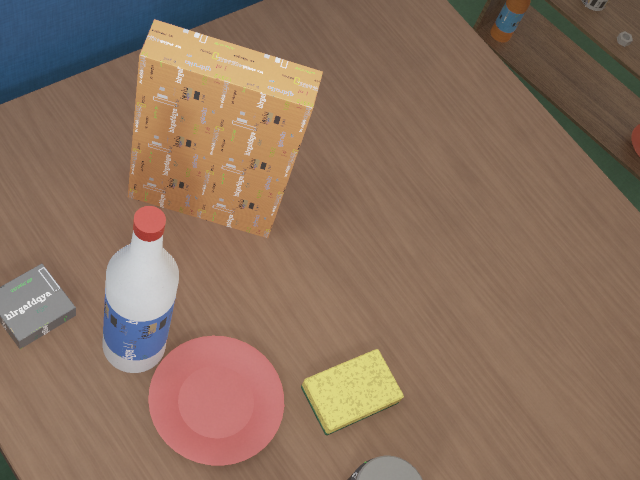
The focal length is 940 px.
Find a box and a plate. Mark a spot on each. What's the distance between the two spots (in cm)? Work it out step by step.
Box: at (33, 306), depth ≈ 112.2 cm
Plate: at (216, 400), depth ≈ 113.7 cm
Gap across the image ≈ 24.4 cm
Depth gap = 113.7 - 112.2 = 1.5 cm
Total distance = √(gap across the image² + depth gap²) = √(24.4² + 1.5²) = 24.4 cm
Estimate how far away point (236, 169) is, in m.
1.147
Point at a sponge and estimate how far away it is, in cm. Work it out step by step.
Location: (351, 391)
Edges: (312, 408), (391, 373)
Apparent size = √((391 - 312)² + (408 - 373)²) = 86 px
Physical size ≈ 11.0 cm
Distance from the camera = focal length × physical size / apparent size = 940 × 11.0 / 86 = 120.2 cm
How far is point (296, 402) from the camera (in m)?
1.162
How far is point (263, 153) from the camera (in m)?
1.109
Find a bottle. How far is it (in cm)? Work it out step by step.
Location: (139, 296)
Edges: (105, 287), (176, 291)
Apparent size = √((176 - 105)² + (291 - 287)²) = 71 px
Physical size ≈ 7.3 cm
Distance from the camera = focal length × physical size / apparent size = 940 × 7.3 / 71 = 96.6 cm
